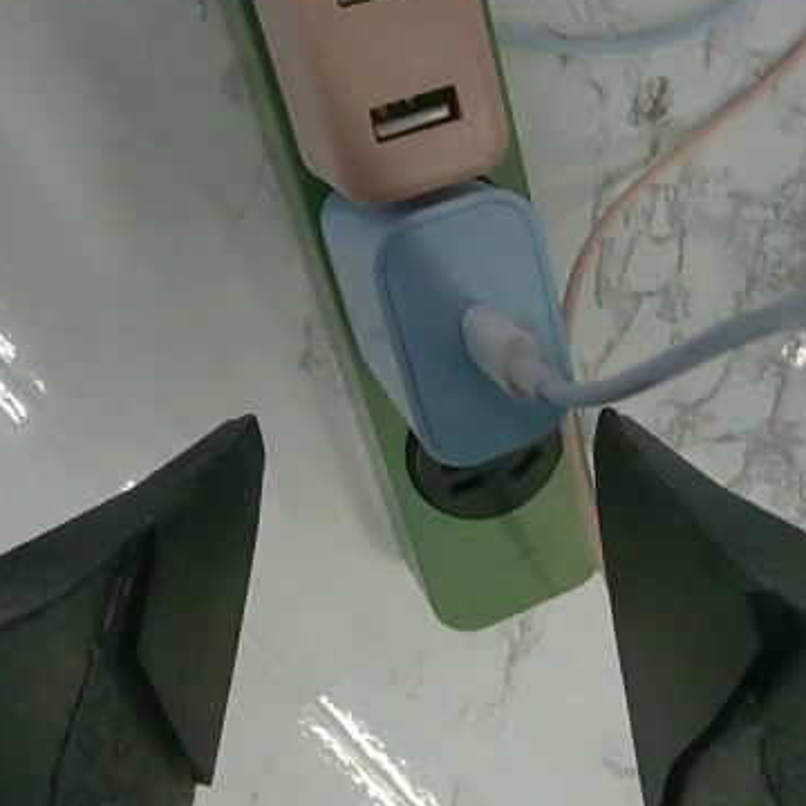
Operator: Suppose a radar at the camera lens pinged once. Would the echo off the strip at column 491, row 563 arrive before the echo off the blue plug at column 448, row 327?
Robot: No.
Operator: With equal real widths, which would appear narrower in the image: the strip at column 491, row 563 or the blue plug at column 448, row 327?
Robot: The strip.
